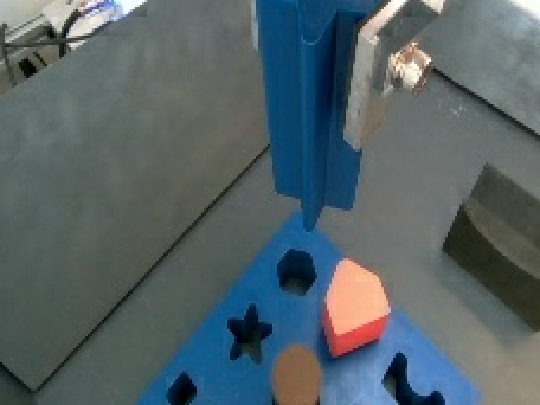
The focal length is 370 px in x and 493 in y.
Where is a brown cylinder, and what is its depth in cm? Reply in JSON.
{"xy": [297, 373], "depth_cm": 29.8}
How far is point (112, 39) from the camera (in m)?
0.431
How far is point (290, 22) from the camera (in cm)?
12.7
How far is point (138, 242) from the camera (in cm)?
44.1
